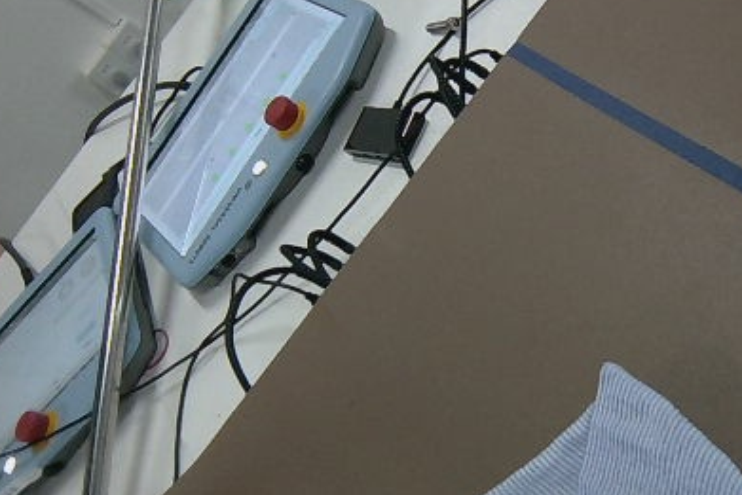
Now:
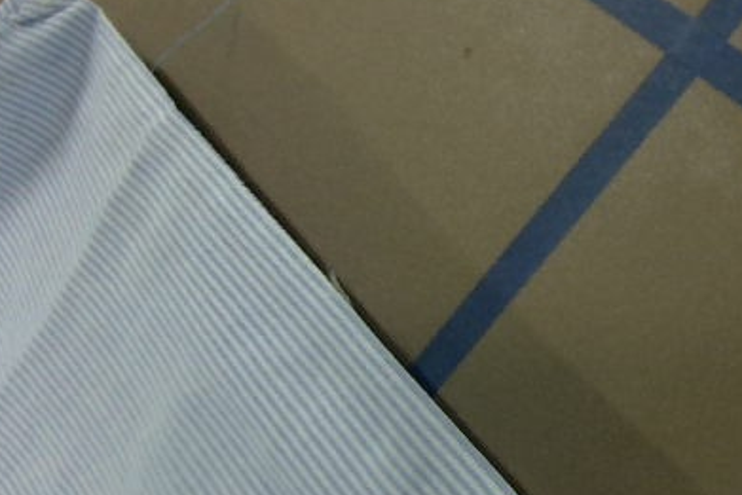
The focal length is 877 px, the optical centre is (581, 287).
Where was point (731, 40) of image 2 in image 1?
out of view
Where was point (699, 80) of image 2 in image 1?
out of view
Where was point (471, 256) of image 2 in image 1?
out of view
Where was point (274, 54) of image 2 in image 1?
out of view
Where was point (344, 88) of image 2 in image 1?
out of view
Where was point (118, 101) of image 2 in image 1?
[692, 453]
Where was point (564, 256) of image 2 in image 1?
out of view
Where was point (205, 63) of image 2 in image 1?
out of view
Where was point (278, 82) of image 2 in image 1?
out of view
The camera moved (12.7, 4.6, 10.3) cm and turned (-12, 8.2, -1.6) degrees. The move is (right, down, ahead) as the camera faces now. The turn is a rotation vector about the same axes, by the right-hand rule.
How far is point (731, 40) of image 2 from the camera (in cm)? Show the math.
In image 1: out of view, so can't triangulate
Depth by eye ≈ 19.7 cm
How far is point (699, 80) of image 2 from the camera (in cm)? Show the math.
In image 1: out of view, so can't triangulate
Depth by eye ≈ 19.8 cm
